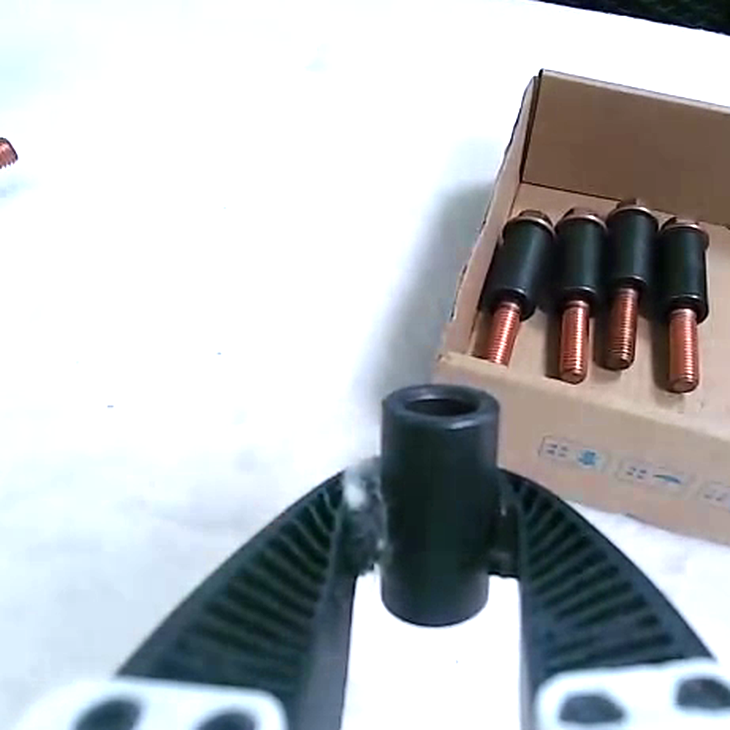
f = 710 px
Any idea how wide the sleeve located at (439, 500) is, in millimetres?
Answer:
approximately 21 mm
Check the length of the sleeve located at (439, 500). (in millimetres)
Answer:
approximately 42 mm
